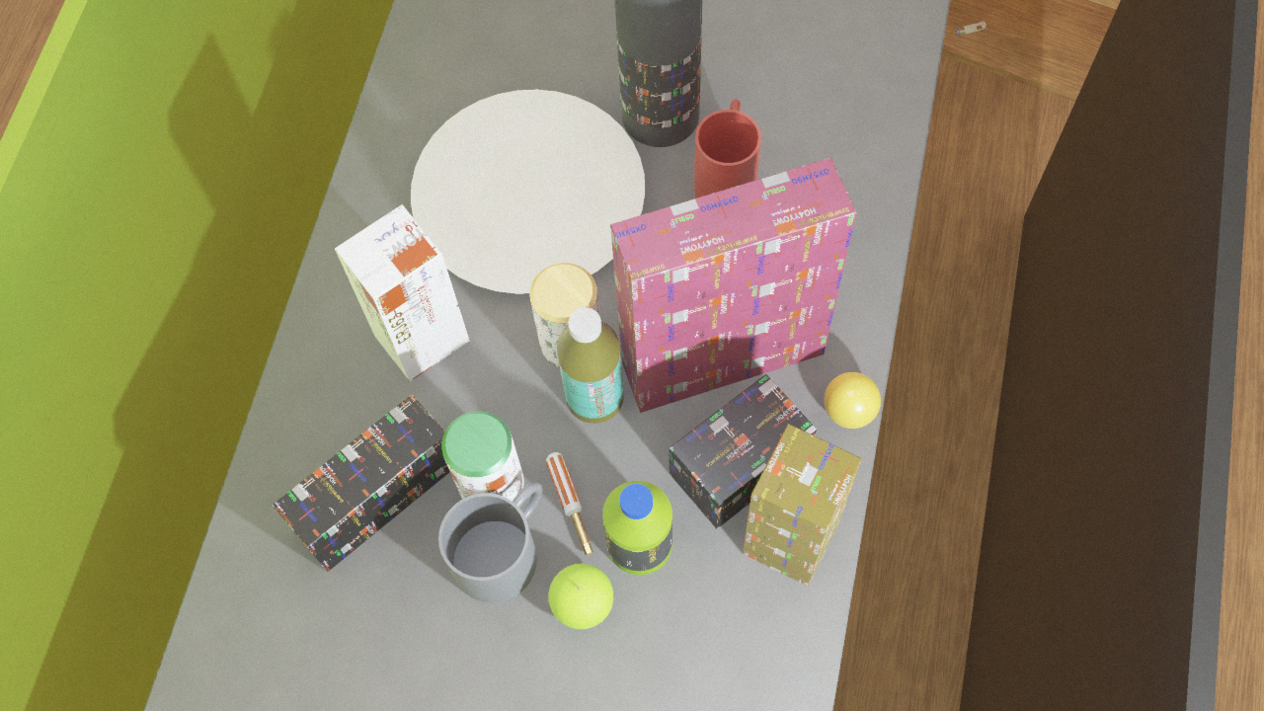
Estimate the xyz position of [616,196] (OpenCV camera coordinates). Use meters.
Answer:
(-0.017, -0.174, 1.581)

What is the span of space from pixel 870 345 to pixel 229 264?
2.560 feet

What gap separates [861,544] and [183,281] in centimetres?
110.9

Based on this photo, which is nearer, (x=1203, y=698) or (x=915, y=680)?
(x=1203, y=698)

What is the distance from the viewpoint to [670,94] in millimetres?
1523

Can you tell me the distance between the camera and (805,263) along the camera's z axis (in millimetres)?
1292

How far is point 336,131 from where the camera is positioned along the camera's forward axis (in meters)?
2.030

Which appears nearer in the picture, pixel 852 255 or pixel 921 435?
pixel 852 255

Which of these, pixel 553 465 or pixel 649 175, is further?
pixel 649 175

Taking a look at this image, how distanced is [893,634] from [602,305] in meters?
0.891

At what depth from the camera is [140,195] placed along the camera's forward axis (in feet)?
4.890

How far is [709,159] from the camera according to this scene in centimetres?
148.6

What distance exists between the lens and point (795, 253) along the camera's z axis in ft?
4.156

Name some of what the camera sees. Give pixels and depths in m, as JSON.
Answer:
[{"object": "mug", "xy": [726, 146], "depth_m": 1.571}]

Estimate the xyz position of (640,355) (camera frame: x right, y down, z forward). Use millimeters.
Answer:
(8, 0, 1357)

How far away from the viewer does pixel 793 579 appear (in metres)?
1.412

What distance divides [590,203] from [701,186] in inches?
5.02

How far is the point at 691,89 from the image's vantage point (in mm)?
1540
